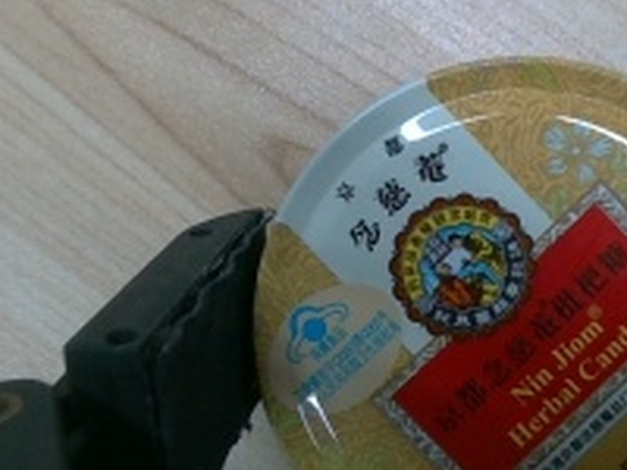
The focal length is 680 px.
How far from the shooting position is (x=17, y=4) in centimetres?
11.6

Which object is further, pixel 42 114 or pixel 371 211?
pixel 42 114

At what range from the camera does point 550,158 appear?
70 mm

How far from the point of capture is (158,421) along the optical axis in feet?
0.226

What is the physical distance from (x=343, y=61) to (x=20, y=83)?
51mm

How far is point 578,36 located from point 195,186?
65 millimetres

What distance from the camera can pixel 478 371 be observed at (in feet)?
0.240

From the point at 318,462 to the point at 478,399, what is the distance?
19mm

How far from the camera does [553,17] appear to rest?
0.102 metres

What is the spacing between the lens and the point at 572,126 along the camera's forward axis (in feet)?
0.227

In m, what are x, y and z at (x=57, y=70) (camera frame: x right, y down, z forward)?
(-0.039, -0.026, 0.116)

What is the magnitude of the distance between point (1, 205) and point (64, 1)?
0.034 m

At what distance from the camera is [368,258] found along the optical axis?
75 millimetres

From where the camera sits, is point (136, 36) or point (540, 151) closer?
point (540, 151)

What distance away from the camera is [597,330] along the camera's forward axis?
0.070m

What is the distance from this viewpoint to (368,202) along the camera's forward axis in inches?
2.96

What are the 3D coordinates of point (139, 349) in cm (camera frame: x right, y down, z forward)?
(-1.5, 1.0, 6.7)

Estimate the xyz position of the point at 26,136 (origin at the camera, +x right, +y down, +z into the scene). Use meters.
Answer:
(-0.044, -0.016, 0.117)

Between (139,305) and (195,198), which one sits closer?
(139,305)

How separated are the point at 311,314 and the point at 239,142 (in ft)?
0.140
